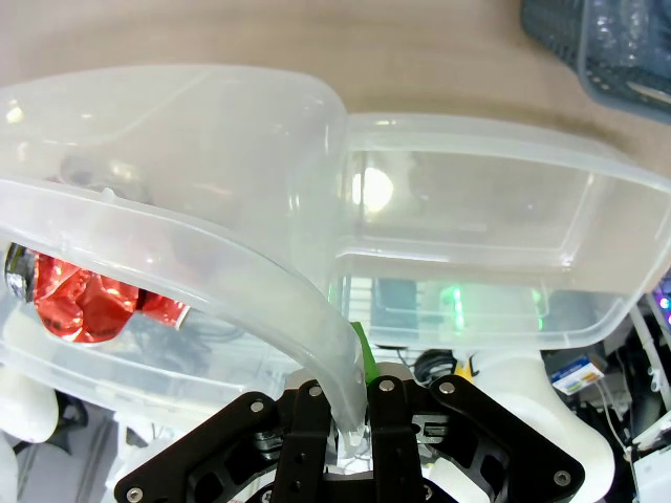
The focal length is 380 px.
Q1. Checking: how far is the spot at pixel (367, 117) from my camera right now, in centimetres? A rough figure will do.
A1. Depth: 31 centimetres.

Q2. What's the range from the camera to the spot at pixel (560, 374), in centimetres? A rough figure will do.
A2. Roughly 136 centimetres.

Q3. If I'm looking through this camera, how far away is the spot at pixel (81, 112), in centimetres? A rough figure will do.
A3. The spot at pixel (81, 112) sits about 29 centimetres away.

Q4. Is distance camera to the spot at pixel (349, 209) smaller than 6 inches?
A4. Nope.

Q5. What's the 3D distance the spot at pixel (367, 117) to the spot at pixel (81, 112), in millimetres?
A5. I get 271 millimetres.

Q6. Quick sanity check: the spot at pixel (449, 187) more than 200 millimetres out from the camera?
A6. Yep.

